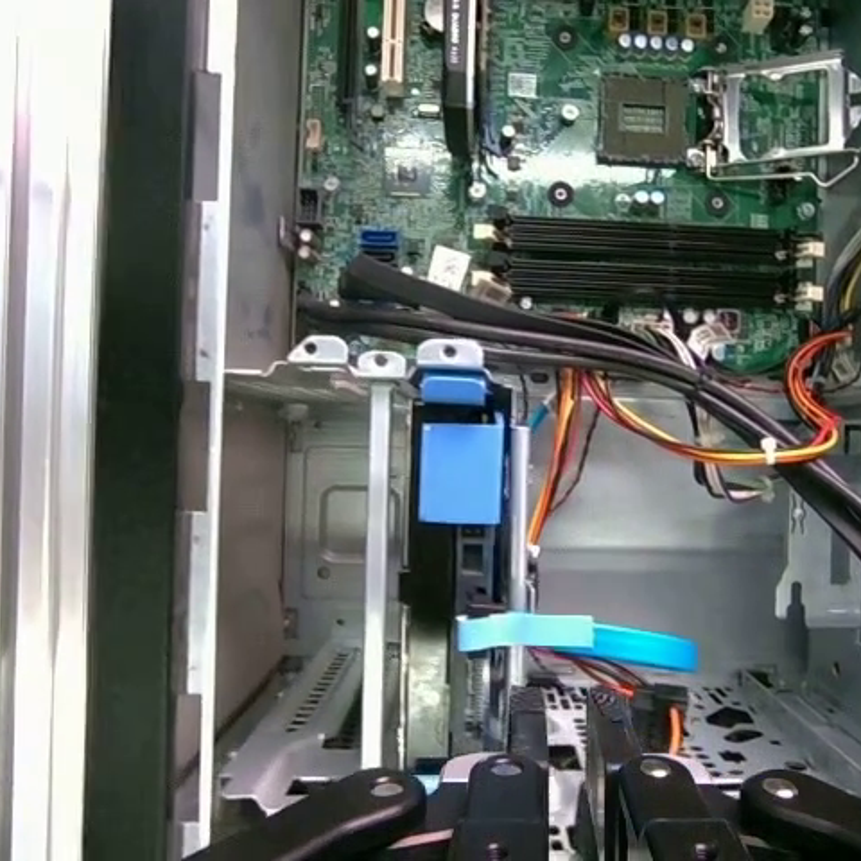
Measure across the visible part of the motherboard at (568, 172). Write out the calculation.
Real size: about 24.6 cm
Edge pixels: (300, 155), (821, 189)
Apparent size = sqrt((821 - 300)^2 + (189 - 155)^2) = 522 px
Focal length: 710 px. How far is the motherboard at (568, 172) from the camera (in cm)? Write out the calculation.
Distance = focal length * real size / apparent size = 710 * 24.6 / 522 = 33.5 cm
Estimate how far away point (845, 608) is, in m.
0.294
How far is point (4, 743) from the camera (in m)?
0.331
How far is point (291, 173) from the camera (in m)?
0.313
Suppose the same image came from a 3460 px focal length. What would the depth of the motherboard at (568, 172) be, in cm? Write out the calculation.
Distance = focal length * real size / apparent size = 3460 * 24.6 / 522 = 163.1 cm
